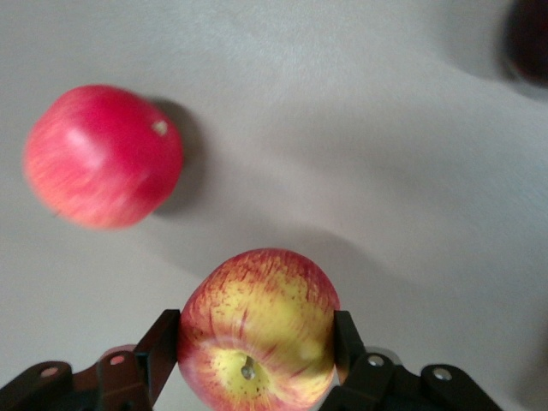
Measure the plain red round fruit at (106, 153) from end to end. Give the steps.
Real size ≈ 7.5 cm
Edge pixels: (58, 213), (148, 103)
Size in pixels = √((148 - 58)² + (213 - 103)²) = 142 px
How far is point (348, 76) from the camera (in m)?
0.185
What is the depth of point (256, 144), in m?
0.207
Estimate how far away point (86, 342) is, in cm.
29.2
